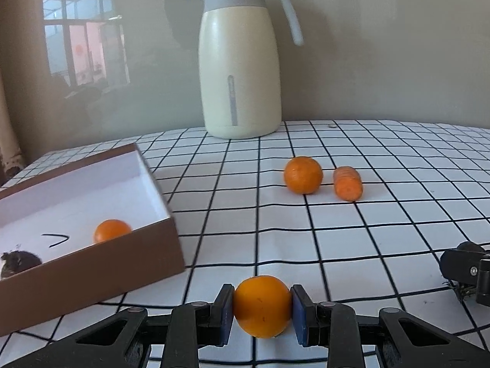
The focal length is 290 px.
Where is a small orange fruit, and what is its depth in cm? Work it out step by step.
Position in the image: (262, 299)
Edges: (262, 275), (262, 338)
Size in pixels = 338 − 275 = 63 px
True size ≈ 3.1 cm
Depth = focal length × true size / size in pixels = 290 × 3.1 / 63 = 14.3 cm
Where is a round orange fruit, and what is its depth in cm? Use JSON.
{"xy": [112, 228], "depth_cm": 20.2}
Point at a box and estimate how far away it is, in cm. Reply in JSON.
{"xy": [49, 216], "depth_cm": 27.4}
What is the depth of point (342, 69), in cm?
47.9
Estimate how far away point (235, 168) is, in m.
0.348
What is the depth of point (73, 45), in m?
0.428
